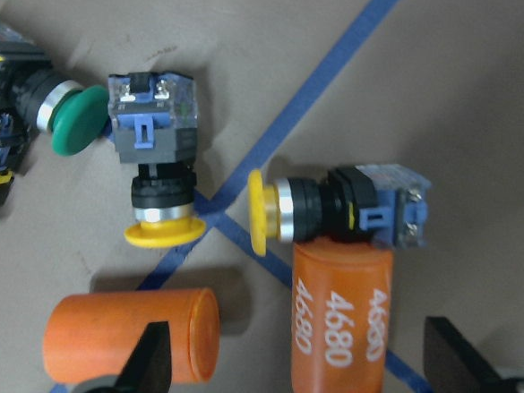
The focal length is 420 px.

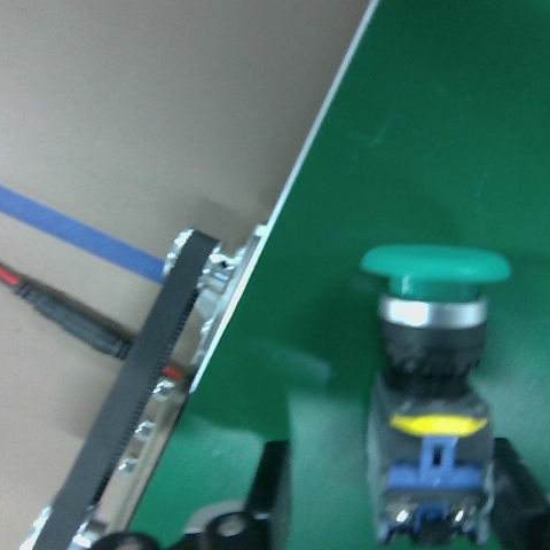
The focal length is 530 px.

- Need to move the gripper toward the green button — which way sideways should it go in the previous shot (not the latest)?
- Left.
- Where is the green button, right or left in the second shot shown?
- Right.
